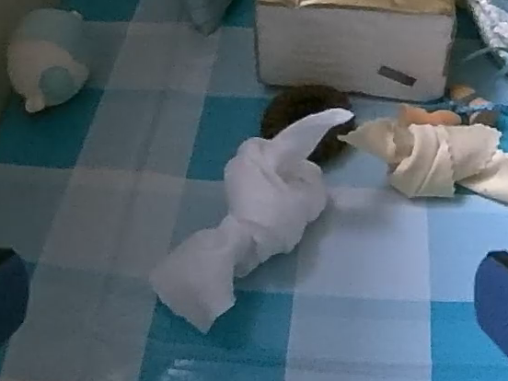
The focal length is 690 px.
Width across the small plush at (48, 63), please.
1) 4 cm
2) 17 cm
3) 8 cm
1
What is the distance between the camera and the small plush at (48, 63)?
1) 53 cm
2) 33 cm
2
